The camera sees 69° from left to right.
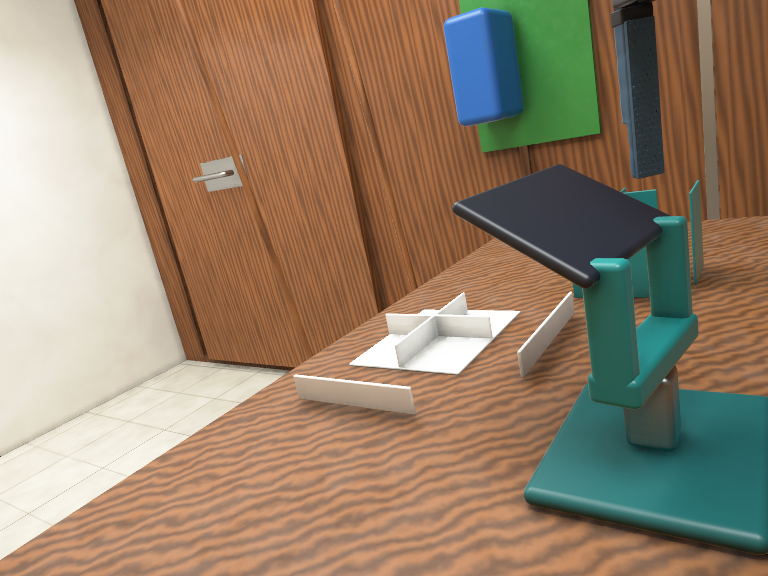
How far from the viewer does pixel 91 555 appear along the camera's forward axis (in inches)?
17.96

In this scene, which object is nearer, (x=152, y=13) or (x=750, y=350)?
(x=750, y=350)

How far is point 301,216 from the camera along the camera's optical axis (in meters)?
2.486

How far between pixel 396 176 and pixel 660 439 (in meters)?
1.887

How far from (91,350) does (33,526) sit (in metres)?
1.155

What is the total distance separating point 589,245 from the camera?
0.374 m

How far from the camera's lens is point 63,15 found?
9.492 feet

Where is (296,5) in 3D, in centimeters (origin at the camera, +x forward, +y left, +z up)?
(214.6, 33.4, 107.8)

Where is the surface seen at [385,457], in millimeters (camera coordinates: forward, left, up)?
(509, -1, -153)

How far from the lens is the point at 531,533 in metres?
0.383

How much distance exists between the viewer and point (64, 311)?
2.880 m

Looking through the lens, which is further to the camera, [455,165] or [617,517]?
[455,165]

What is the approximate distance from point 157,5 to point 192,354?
6.222 feet

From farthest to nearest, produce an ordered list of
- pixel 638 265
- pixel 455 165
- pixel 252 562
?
pixel 455 165 > pixel 638 265 > pixel 252 562

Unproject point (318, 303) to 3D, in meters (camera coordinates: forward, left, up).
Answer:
(2.605, 0.303, -0.072)

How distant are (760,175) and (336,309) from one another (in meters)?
1.657

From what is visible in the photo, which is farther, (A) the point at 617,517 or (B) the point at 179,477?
(B) the point at 179,477

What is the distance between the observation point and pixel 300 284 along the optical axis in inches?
103.52

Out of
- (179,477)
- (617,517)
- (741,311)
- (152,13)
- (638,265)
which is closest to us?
(617,517)

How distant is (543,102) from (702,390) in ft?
4.832

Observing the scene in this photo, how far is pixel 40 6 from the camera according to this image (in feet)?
9.198

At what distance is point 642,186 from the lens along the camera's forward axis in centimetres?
173.6

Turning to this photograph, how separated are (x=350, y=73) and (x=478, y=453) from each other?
1.957 meters
